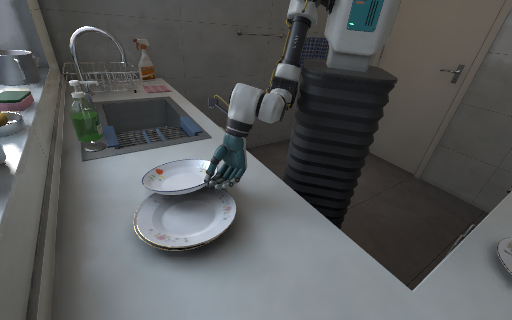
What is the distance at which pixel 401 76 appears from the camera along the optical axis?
2363 mm

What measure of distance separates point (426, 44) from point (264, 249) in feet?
8.34

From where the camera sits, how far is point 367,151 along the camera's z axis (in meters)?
0.90

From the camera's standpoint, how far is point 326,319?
1.369 ft

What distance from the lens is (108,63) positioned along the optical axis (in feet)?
4.98

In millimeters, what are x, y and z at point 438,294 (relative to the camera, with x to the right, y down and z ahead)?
(370, 273, 477)

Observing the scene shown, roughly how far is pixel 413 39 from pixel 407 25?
149 mm

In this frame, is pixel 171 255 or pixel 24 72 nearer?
pixel 171 255

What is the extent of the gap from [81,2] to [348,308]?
1938 millimetres

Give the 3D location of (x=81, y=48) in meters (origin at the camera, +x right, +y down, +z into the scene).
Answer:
(-1.094, -0.699, 1.476)

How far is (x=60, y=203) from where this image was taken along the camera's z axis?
1.962 feet

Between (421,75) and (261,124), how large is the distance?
1.60 m

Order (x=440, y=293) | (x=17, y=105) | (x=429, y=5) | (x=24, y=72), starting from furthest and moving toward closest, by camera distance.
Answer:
(x=429, y=5), (x=24, y=72), (x=17, y=105), (x=440, y=293)

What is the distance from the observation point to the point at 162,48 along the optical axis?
1.72m

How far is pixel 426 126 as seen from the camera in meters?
2.27

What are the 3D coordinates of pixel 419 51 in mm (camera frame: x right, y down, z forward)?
(1521, -1009, 2191)

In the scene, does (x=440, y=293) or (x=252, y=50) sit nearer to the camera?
(x=440, y=293)

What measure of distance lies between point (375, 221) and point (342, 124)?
4.265 ft

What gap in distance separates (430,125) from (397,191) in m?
0.71

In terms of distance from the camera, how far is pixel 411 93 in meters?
2.32

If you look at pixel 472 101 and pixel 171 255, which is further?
pixel 472 101

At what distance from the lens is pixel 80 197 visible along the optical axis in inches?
24.53

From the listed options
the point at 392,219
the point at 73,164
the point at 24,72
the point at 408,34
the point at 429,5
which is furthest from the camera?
the point at 408,34
